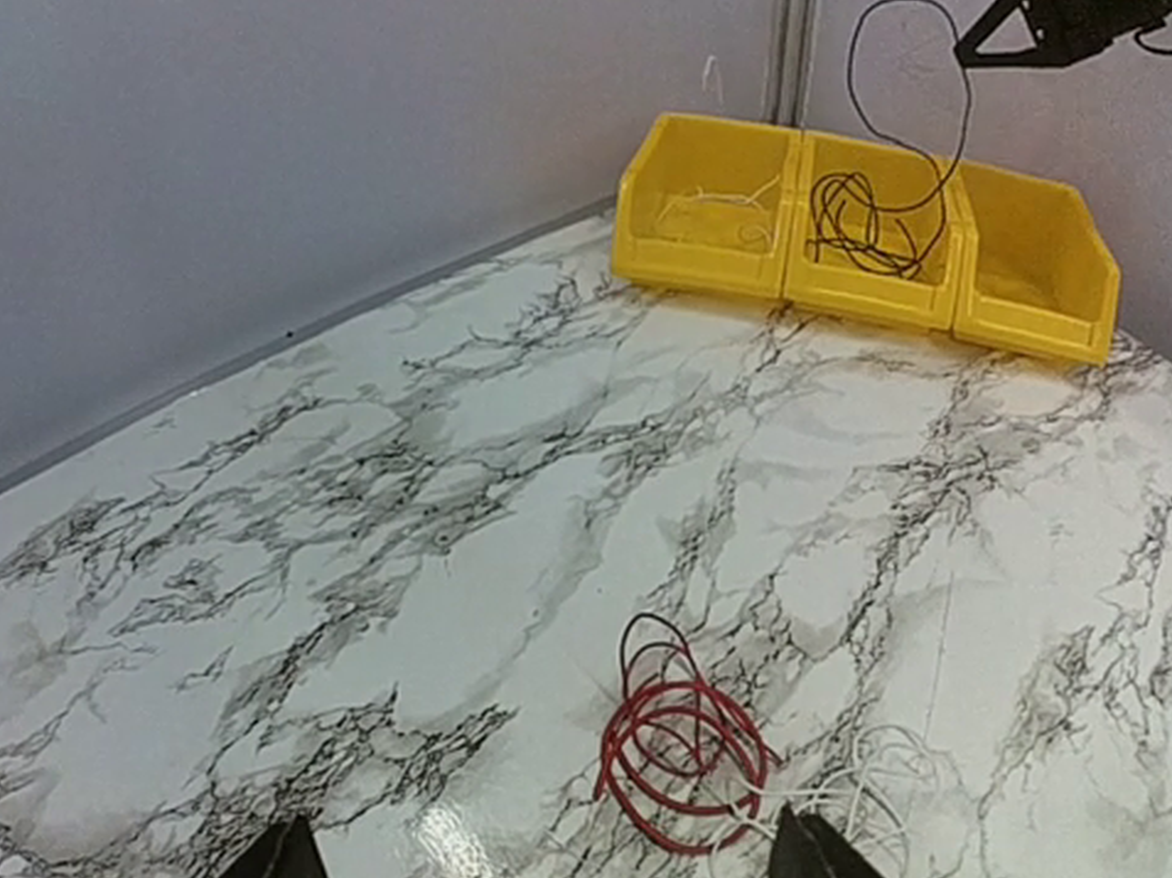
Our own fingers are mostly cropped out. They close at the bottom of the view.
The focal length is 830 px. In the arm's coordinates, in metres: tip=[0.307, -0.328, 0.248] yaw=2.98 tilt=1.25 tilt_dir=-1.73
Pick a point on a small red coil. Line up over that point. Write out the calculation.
Small red coil: at (679, 736)
Spot straight below the gripper: below the image
Gap right in the image ≈ 0.054 m
Gap up in the image ≈ 0.129 m
Image right, in the arm's axes = (cos(yaw), sin(yaw)) = (cos(2.98), sin(2.98)) = (-0.987, 0.161)
Image up, in the arm's axes = (-sin(yaw), cos(yaw)) = (-0.161, -0.987)
Move = gap right * image right + gap up * image up = 0.054 * (-0.987, 0.161) + 0.129 * (-0.161, -0.987) = (-0.074, -0.119) m
New position = tip + move = (0.307, -0.328) + (-0.074, -0.119) = (0.233, -0.447) m
Distance to move = sqrt((-0.074)^2 + (-0.119)^2) = 0.140 m
Already lined up (within 0.02 m)? 0.140 >= 0.02, so no
